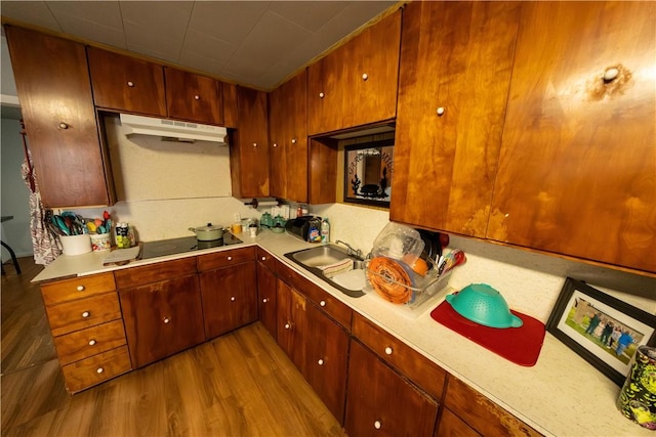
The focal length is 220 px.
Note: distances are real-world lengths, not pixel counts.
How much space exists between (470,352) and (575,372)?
312 millimetres

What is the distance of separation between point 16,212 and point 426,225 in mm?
6375

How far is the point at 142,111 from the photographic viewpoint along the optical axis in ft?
5.32

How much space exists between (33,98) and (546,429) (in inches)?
109

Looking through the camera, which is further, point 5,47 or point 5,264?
point 5,264

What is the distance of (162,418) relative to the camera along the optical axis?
1.38 m

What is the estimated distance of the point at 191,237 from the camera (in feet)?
7.17

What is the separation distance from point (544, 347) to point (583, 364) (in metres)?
0.10

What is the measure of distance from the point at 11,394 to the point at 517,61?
333cm

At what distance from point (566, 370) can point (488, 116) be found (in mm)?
916

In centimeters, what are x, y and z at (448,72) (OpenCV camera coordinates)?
(48, -59, 89)

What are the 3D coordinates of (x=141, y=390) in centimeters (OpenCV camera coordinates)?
(-130, 121, 155)

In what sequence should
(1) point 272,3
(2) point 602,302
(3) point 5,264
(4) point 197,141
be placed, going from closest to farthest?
(2) point 602,302, (1) point 272,3, (4) point 197,141, (3) point 5,264

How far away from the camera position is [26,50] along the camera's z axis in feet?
4.19

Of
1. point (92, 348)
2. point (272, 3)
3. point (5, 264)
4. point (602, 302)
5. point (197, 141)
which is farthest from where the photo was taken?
point (5, 264)

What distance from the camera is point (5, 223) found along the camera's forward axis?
3.71 m

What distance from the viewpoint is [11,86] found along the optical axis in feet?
5.83

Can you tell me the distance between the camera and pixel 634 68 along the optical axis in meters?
0.56

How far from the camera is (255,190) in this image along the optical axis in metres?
2.25

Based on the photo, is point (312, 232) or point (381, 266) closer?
point (381, 266)

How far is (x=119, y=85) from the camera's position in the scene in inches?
60.0

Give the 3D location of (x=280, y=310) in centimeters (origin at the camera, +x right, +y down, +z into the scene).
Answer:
(-38, 74, 178)

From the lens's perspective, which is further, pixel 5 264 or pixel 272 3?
pixel 5 264
